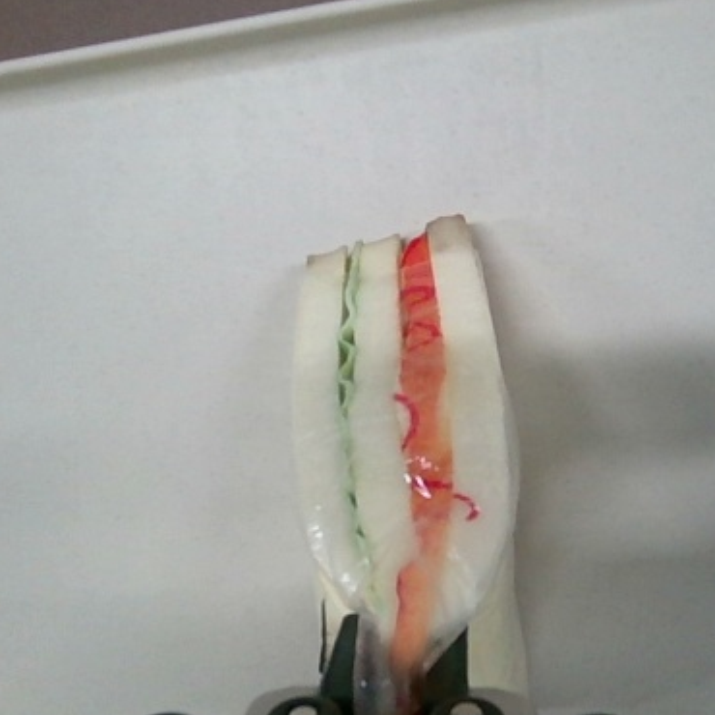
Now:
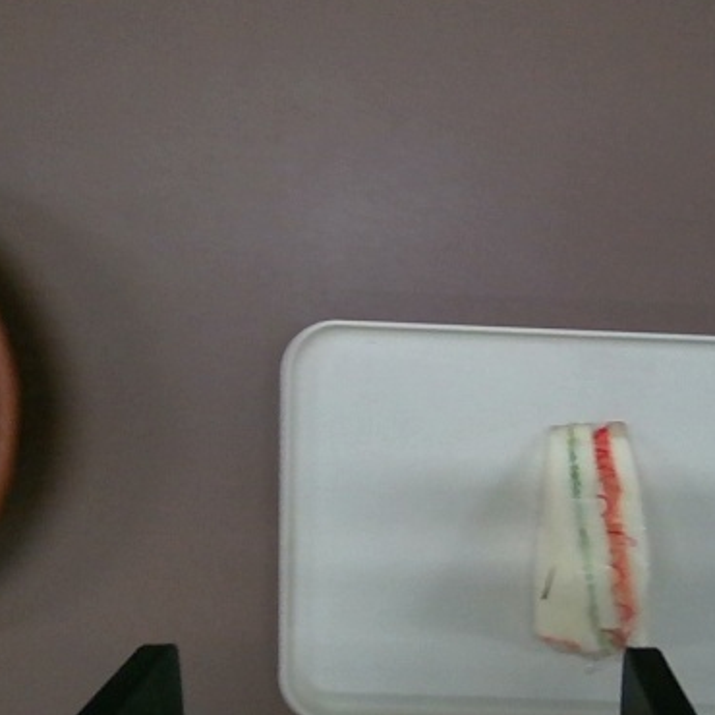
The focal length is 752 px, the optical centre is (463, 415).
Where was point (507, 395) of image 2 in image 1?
[228, 199]
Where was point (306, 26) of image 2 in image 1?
out of view
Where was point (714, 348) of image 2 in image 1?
out of view
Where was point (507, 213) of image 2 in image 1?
out of view
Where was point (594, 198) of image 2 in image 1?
out of view
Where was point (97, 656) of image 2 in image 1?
out of view
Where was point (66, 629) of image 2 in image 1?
out of view
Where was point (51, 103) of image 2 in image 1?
out of view
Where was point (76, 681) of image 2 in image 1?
out of view
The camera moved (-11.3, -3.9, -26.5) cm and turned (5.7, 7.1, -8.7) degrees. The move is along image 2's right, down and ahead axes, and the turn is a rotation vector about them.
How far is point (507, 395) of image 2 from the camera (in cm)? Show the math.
Same point in image 1: (228, 199)
Lens distortion: small
Corrected for the turn = (228, 199) rotated by (-5.7, -7.1, 8.7) degrees = (160, 230)
Shift in x = 160 - 507 = -347 px
Pixels from centre = 160 - 463 = -303 px
Depth = (focal length * move right - pixels from centre * move ahead) / shift = (752 * (-11.3) - (-303) * (-26.5)) / (-347) = (-8497.6 - 8029.5) / (-347) = -16527.1 / (-347) = 47.6 cm
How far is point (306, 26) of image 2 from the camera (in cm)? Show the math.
Same point in image 1: out of view, so can't triangulate
Depth by eye ~ 45.2 cm
